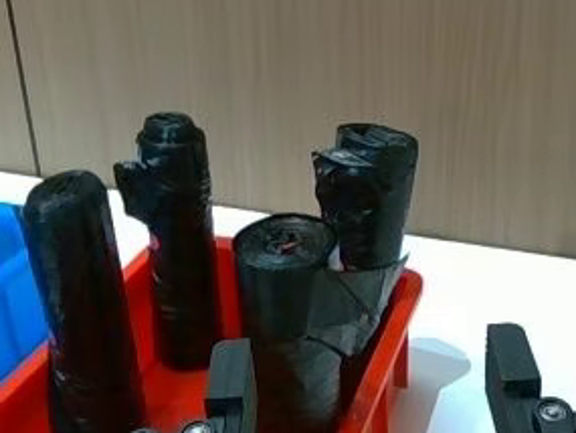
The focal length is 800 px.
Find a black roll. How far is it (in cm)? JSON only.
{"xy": [98, 403], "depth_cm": 38.9}
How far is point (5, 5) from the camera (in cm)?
69.5
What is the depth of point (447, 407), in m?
0.466
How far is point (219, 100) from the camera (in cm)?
66.3
